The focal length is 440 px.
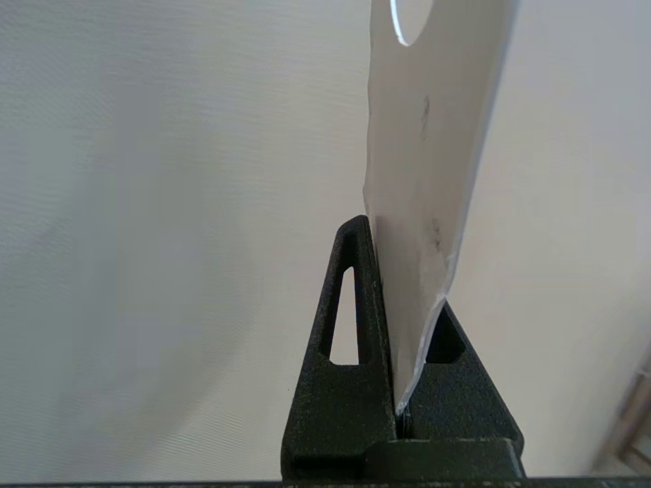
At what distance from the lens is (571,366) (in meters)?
0.53

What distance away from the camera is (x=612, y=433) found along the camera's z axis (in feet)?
2.84

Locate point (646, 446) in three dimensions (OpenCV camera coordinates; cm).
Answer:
(69.9, 44.1, 92.6)

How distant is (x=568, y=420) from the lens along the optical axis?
642mm

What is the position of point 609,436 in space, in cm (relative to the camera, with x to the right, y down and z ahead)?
(58.6, 39.9, 88.2)

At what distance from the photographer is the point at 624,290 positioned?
0.52 m

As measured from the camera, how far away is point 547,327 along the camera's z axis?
0.43 meters

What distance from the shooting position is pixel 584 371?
1.880 feet

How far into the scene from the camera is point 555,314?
42.6 cm

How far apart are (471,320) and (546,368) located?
0.728 ft

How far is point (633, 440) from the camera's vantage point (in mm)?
886
